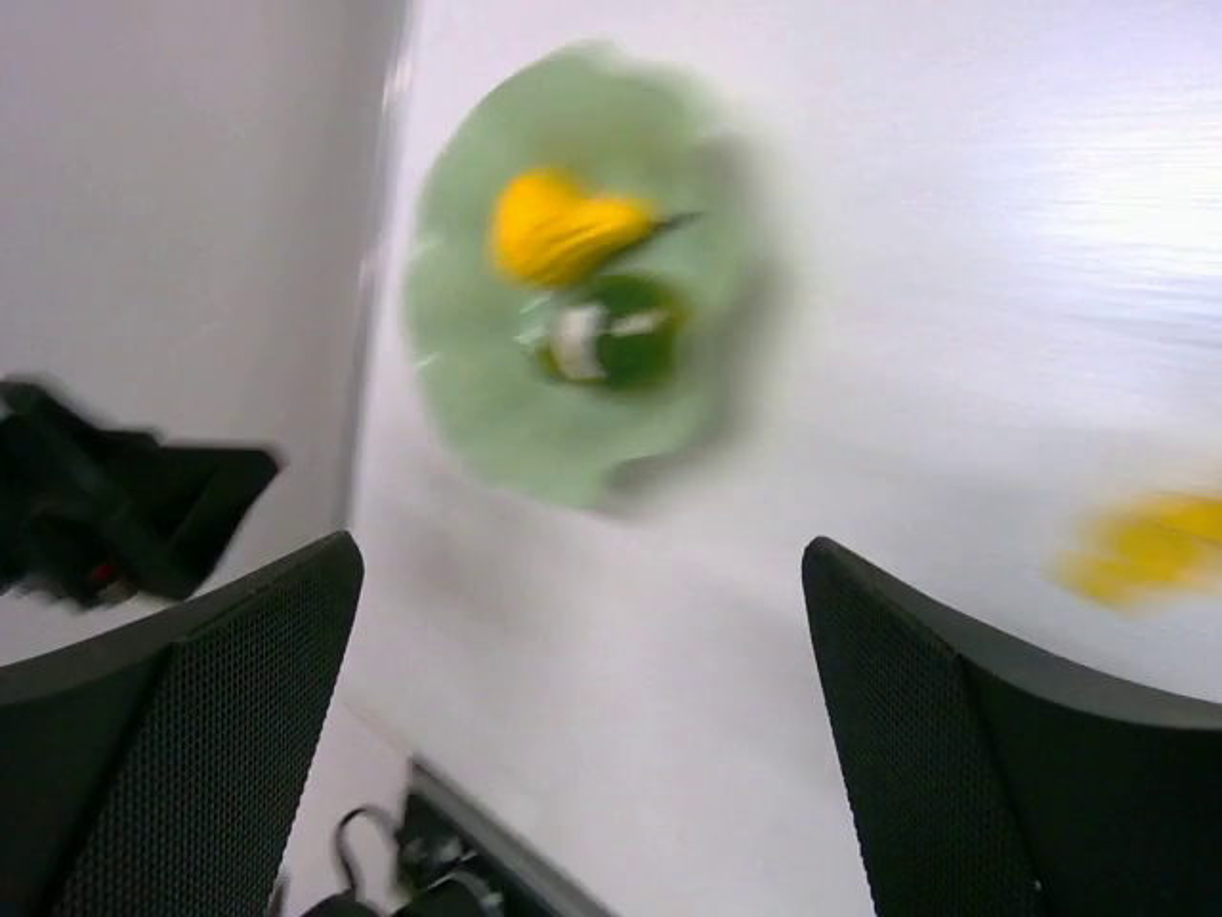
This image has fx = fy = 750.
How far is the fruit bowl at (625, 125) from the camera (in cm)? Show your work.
True size ~ 21.6 cm
Edges: (525, 492), (621, 58)
Apparent size = sqrt((621 - 525)**2 + (492 - 58)**2) = 444 px
Depth = focal length * true size / apparent size = 750 * 21.6 / 444 = 36.5 cm
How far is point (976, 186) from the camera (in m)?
0.311
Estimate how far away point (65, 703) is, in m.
0.071
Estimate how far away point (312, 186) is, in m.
0.594
